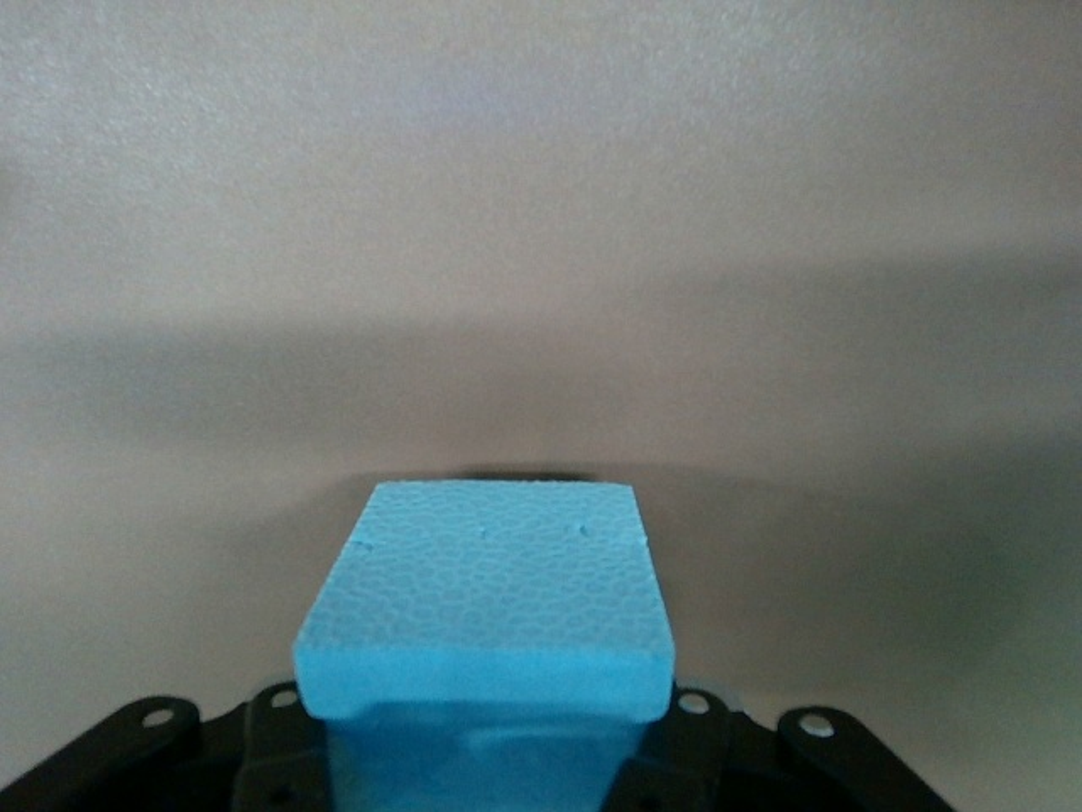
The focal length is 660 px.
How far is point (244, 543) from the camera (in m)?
0.180
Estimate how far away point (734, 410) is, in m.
0.168
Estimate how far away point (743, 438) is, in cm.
17.0
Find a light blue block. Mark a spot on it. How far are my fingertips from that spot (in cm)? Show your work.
Where the fingertips would meet: at (505, 661), depth ~ 16.4 cm
Light blue block: at (491, 601), depth ~ 10.9 cm
Forward = object depth - fingertip depth = 10.9 - 16.4 = -5.5 cm
Right of the fingertips ~ 0.1 cm
Down from the fingertips ~ -3.1 cm
Total distance = sqrt(forward**2 + right**2 + down**2) = sqrt((-5.5)**2 + 0.1**2 + (-3.1)**2) = 6.3 cm
